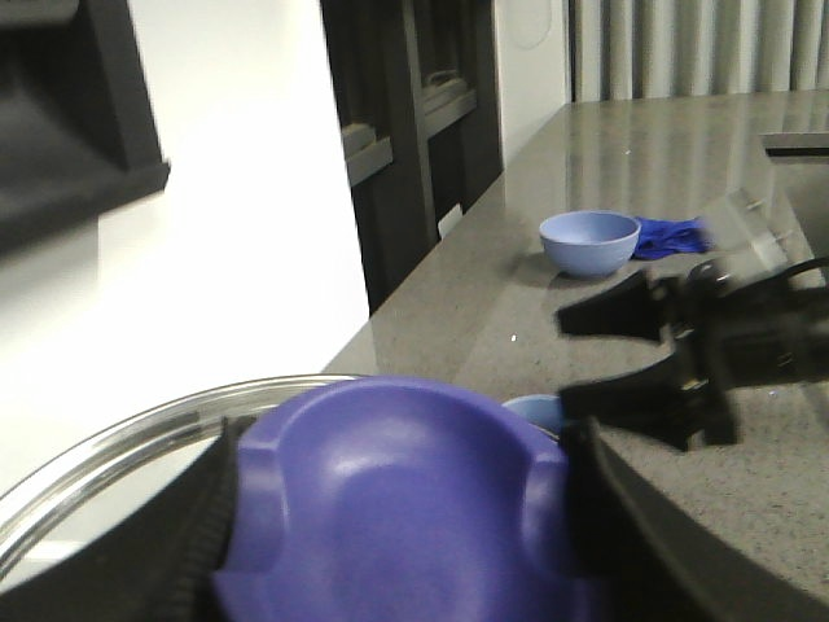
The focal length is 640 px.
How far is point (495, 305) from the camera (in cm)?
92.4
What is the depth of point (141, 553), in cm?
7.9
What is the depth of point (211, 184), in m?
0.589
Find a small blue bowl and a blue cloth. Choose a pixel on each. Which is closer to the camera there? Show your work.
Small blue bowl: at (588, 245), depth: about 91.4 cm
Blue cloth: at (663, 239), depth: about 102.9 cm
Comparison: 91.4 < 102.9
Closer to the camera: small blue bowl
